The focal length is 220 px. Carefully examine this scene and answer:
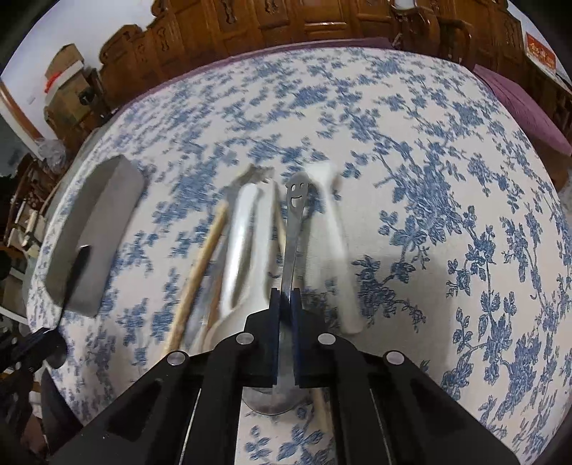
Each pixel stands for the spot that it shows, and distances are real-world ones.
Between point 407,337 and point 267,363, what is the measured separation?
0.318 ft

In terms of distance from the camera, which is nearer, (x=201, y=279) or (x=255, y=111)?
(x=201, y=279)

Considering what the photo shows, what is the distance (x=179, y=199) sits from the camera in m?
0.217

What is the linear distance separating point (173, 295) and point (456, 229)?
238mm

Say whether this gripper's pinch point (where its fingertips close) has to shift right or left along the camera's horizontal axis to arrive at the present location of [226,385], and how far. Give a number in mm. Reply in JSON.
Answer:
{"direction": "left", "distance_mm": 19}

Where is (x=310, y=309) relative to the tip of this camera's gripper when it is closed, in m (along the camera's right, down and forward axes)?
(0.016, 0.008, 0.010)

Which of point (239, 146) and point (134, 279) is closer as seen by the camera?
point (134, 279)

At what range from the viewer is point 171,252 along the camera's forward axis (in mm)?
187

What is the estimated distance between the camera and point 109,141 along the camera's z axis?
0.436 meters

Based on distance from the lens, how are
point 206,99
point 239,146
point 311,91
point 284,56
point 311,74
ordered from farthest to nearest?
1. point 284,56
2. point 206,99
3. point 311,74
4. point 311,91
5. point 239,146

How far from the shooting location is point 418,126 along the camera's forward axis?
0.619 ft

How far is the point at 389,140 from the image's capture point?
7.35 inches

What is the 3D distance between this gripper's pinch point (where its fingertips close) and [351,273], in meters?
0.048

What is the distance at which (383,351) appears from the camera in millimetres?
115

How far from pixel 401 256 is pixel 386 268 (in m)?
0.015

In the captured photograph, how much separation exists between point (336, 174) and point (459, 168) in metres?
0.128

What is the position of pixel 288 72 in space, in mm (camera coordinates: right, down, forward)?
(7, -302, 310)

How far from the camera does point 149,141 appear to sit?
31.9cm

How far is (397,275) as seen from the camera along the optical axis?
133 mm

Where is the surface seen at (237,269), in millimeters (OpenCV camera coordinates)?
(-32, 19, 146)

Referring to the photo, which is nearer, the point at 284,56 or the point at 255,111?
the point at 255,111

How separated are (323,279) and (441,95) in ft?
1.070

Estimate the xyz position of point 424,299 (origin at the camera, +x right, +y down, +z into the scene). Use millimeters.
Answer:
(93, 39, 122)

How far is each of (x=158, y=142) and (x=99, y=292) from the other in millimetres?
258

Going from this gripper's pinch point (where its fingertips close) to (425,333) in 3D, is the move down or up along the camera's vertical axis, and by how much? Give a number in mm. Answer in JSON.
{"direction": "down", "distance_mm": 23}

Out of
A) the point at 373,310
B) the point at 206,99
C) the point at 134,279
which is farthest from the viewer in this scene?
the point at 206,99

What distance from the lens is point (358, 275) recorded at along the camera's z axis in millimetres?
141
